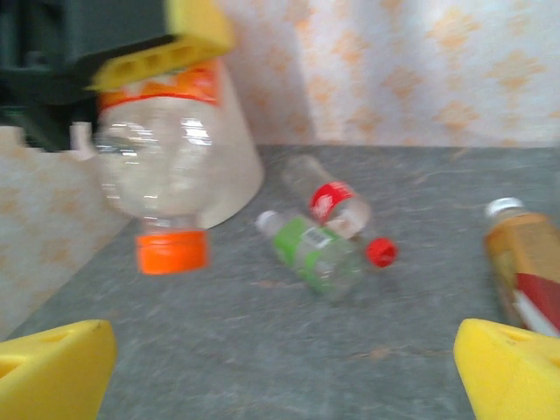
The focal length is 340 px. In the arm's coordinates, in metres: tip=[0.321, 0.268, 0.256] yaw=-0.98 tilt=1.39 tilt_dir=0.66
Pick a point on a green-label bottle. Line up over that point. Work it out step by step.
Green-label bottle: at (315, 251)
Spot straight below the gripper: below the image
Gap right in the image ≈ -0.028 m
Gap up in the image ≈ 0.210 m
Image right, in the arm's axes = (cos(yaw), sin(yaw)) = (cos(-0.98), sin(-0.98)) = (0.557, -0.830)
Image up, in the arm's axes = (-sin(yaw), cos(yaw)) = (0.830, 0.557)
Move = gap right × image right + gap up × image up = -0.028 × (0.557, -0.830) + 0.210 × (0.830, 0.557) = (0.159, 0.140) m
Target = tip + move = (0.321, 0.268) + (0.159, 0.140) = (0.480, 0.408) m
Distance to move = √(0.159² + 0.140²) = 0.212 m
Already lined up (within 0.02 m)? 0.212 ≥ 0.02, so no
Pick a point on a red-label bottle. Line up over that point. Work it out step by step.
Red-label bottle: at (337, 203)
Spot straight below the gripper: below the image
Gap right in the image ≈ 0.006 m
Gap up in the image ≈ 0.274 m
Image right, in the arm's axes = (cos(yaw), sin(yaw)) = (cos(-0.98), sin(-0.98)) = (0.557, -0.830)
Image up, in the arm's axes = (-sin(yaw), cos(yaw)) = (0.830, 0.557)
Move = gap right × image right + gap up × image up = 0.006 × (0.557, -0.830) + 0.274 × (0.830, 0.557) = (0.231, 0.148) m
Target = tip + move = (0.321, 0.268) + (0.231, 0.148) = (0.552, 0.416) m
Distance to move = √(0.231² + 0.148²) = 0.274 m
Already lined up (within 0.02 m)? 0.274 ≥ 0.02, so no
